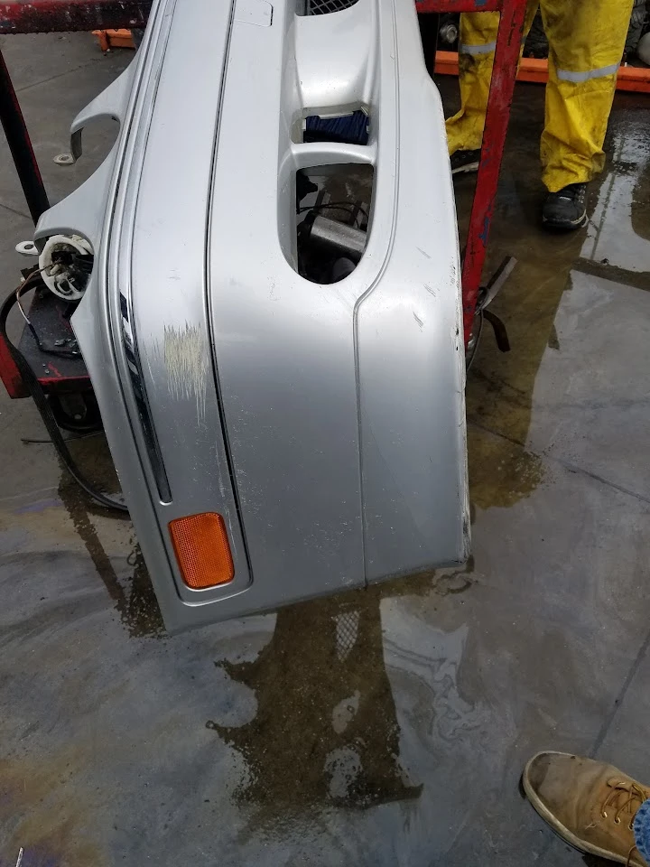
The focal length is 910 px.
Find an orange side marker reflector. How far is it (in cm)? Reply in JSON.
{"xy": [202, 550], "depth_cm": 121.6}
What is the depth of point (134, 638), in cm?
168.5
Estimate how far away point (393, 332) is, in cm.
115.8
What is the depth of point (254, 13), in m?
1.39
